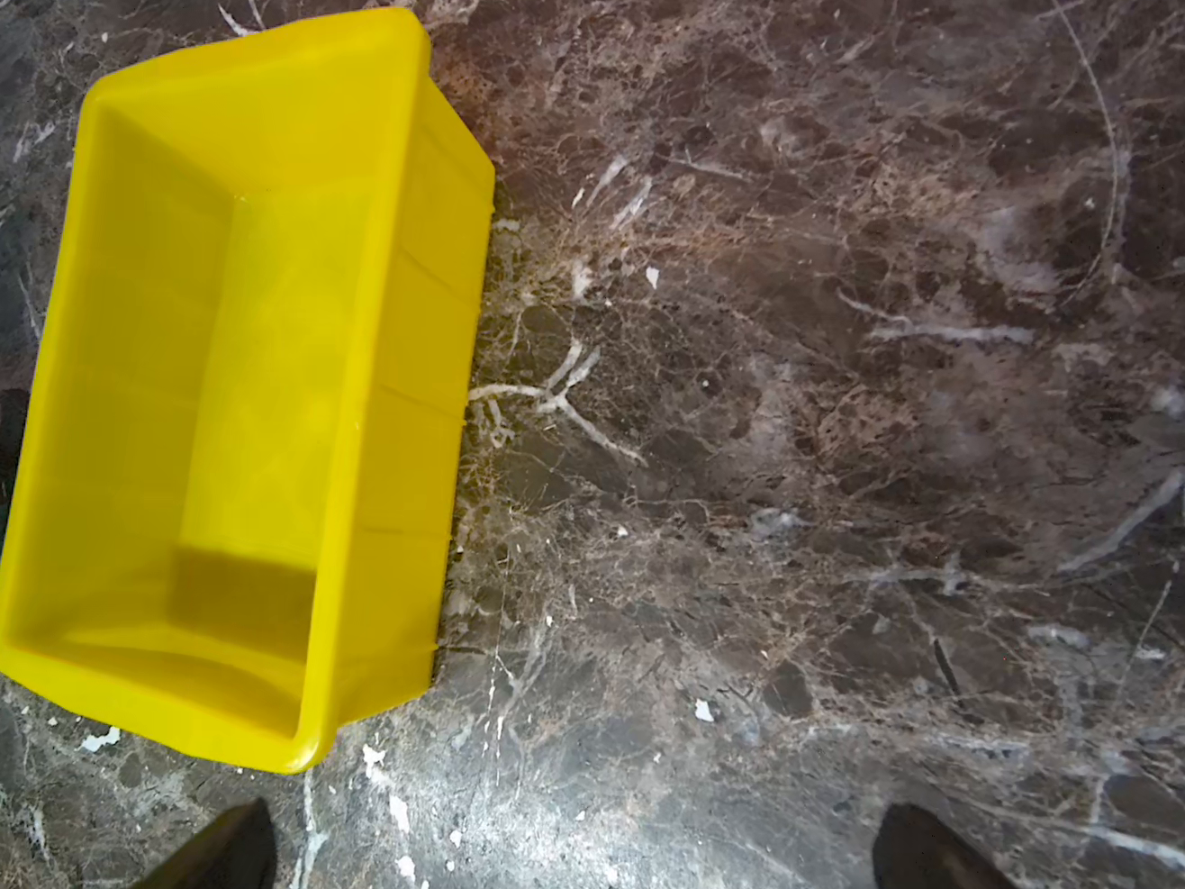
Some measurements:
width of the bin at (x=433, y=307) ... 17 centimeters
